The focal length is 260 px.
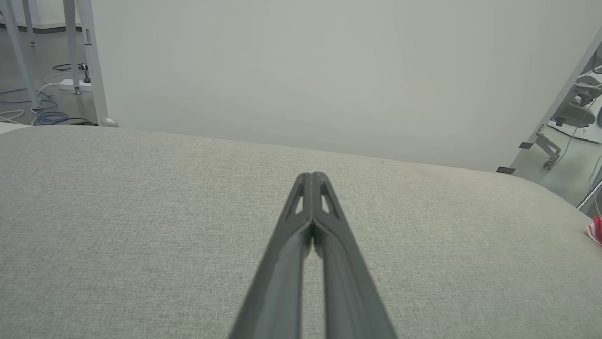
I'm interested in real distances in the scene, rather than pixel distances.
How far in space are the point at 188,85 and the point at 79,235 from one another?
0.48 meters

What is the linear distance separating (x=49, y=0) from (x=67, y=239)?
3053 millimetres

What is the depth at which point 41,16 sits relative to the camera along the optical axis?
2.02 m

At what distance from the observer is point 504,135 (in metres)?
0.73

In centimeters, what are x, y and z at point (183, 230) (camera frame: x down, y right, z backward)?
(6.0, -11.6, -25.6)

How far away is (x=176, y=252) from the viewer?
234 millimetres

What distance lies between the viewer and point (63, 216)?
0.24 metres

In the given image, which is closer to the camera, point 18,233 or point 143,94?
point 18,233

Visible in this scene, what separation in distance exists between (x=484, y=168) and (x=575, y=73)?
0.33 meters

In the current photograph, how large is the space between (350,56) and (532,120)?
0.57 meters

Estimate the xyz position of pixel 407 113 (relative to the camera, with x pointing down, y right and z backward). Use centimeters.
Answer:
(-15.0, 28.6, -68.4)

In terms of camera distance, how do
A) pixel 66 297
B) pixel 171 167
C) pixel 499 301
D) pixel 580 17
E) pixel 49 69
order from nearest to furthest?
pixel 66 297 → pixel 499 301 → pixel 171 167 → pixel 580 17 → pixel 49 69

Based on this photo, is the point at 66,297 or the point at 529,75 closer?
the point at 66,297

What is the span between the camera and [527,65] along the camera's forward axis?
2.025ft

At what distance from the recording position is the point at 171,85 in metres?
0.62

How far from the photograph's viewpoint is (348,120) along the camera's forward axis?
689mm

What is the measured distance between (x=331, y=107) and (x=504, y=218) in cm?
43.6

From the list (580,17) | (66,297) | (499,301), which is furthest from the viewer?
(580,17)

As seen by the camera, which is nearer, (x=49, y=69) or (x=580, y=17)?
(x=580, y=17)

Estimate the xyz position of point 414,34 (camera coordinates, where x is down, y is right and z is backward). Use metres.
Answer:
(-0.311, 0.260, -0.575)

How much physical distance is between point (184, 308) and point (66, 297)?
87 mm

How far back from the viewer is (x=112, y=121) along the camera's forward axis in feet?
2.20

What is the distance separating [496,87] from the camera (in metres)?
0.65
